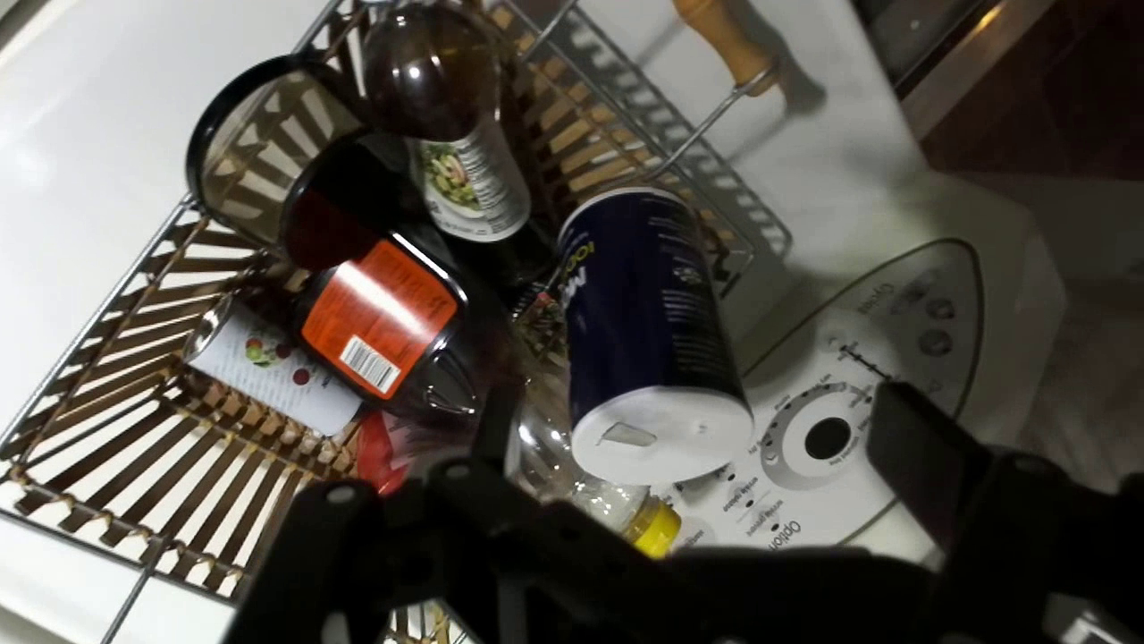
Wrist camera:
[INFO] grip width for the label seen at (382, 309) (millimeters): 60
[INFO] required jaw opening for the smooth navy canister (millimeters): 74
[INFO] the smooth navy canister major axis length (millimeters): 154
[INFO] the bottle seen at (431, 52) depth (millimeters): 289
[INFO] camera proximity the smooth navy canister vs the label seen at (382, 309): smooth navy canister
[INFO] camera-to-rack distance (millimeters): 361
